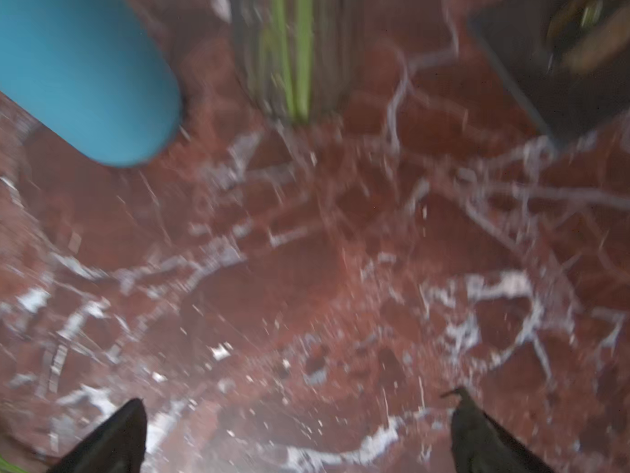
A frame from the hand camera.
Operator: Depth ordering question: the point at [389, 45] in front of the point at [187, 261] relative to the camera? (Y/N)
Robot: N
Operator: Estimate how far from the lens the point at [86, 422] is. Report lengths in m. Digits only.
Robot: 0.221
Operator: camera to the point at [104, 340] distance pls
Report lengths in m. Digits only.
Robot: 0.232
